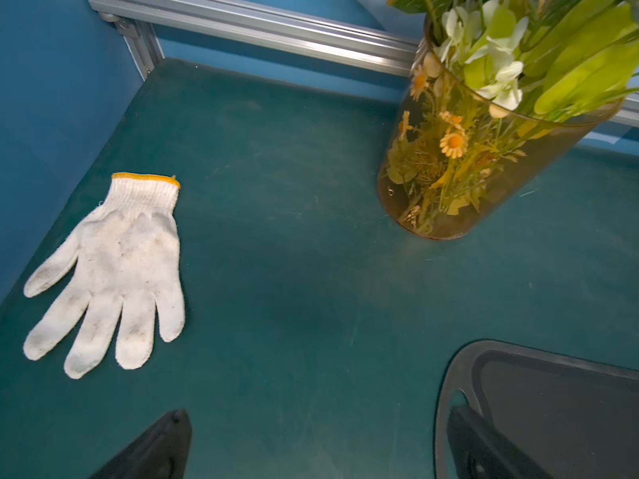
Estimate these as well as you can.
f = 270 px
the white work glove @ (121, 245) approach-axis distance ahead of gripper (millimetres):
194
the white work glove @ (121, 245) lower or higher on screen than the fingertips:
higher
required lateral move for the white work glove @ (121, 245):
left
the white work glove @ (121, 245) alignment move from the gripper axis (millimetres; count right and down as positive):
-210, 32
